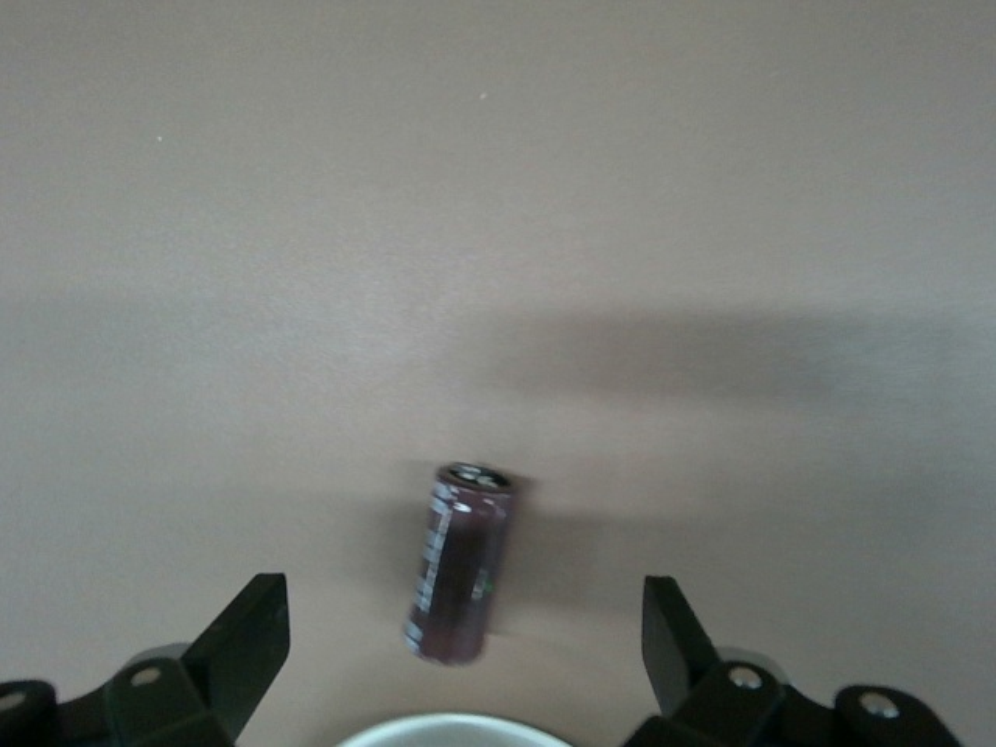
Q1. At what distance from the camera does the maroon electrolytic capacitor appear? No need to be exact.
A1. 197 mm.

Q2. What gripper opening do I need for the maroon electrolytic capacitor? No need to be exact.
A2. Around 25 mm across.

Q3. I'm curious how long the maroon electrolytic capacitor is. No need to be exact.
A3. It's 67 mm long.

